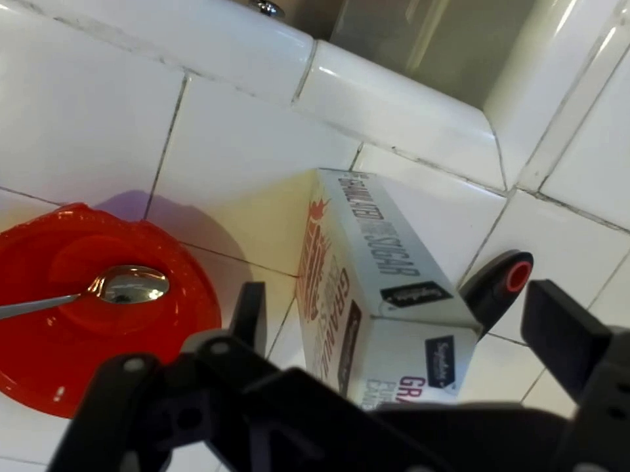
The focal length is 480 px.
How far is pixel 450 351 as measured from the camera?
0.160 meters

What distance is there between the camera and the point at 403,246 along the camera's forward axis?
20.7 centimetres

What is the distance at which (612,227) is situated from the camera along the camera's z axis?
35.1 centimetres

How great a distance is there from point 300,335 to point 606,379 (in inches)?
11.18

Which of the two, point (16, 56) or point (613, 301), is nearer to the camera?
point (16, 56)

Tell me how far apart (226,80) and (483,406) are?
0.239 m

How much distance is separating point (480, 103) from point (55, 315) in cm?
31.9

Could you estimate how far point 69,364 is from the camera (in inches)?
12.49

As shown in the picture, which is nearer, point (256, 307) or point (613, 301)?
point (256, 307)

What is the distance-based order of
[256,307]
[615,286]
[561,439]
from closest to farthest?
[561,439] → [256,307] → [615,286]

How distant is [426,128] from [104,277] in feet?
0.743

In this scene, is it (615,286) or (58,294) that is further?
(615,286)

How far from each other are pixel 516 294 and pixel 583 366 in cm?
22.7

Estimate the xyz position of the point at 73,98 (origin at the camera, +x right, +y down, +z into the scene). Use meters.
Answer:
(-0.140, -0.079, 0.277)

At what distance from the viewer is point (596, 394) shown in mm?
91

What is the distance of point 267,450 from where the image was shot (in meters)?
0.097

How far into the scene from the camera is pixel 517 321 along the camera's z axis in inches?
14.83

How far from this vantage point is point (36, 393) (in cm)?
30.1

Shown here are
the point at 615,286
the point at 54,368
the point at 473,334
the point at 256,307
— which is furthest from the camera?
the point at 615,286

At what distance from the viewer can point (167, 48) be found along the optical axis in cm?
27.1

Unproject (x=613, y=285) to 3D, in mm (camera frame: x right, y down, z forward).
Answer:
(229, 38, 372)

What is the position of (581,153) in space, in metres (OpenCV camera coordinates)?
(0.177, -0.055, 0.324)

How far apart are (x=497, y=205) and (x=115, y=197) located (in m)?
0.254
